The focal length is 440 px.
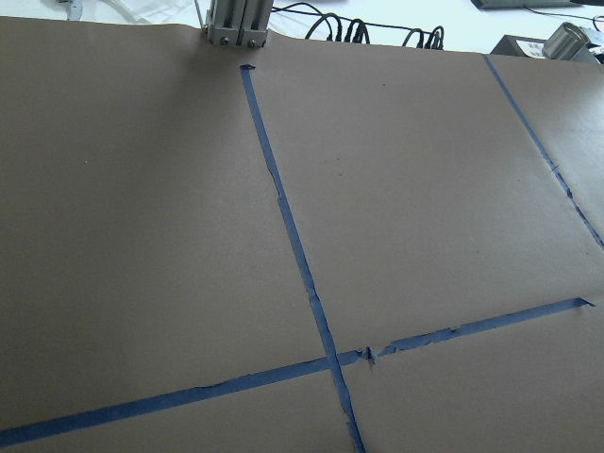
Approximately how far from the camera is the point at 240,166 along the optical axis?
1.425ft

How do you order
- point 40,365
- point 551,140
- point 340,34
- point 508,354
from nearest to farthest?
point 40,365, point 508,354, point 551,140, point 340,34

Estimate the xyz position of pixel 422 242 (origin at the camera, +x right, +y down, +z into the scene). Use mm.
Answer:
(125, 14, 457)

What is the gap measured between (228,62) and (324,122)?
5.06 inches

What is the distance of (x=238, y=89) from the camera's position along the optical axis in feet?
1.60

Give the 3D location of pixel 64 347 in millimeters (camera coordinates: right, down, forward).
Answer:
(-167, 84, 308)

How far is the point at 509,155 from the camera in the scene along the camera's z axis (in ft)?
1.89

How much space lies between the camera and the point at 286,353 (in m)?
0.35

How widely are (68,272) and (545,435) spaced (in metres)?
0.43

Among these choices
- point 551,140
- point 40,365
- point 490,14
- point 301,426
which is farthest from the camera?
point 490,14

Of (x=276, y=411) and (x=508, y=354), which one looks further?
(x=508, y=354)

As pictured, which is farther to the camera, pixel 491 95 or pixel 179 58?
pixel 491 95

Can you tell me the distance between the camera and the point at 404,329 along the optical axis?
1.307ft

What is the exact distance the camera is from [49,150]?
0.38 m

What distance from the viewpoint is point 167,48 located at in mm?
483

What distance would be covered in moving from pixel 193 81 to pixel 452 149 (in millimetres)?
318

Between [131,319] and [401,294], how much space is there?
239 millimetres

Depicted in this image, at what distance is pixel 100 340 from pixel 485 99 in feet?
1.88

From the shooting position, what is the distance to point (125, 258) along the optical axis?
354mm

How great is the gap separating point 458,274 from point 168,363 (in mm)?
293

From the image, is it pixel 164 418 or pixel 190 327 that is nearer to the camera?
pixel 164 418

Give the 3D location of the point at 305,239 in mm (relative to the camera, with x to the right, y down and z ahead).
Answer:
(3, 10, 415)

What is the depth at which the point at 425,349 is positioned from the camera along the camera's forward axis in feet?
1.29
